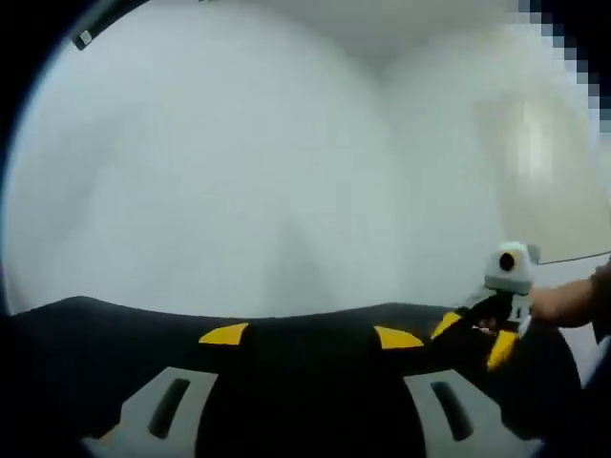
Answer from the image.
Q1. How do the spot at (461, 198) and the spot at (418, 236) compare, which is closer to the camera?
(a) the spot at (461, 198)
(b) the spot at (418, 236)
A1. a

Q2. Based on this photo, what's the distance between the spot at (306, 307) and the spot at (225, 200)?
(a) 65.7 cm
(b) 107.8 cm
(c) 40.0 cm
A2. c

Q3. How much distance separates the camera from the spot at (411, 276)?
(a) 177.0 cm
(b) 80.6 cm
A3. b

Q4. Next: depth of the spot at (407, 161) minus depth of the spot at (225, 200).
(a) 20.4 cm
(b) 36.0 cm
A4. b

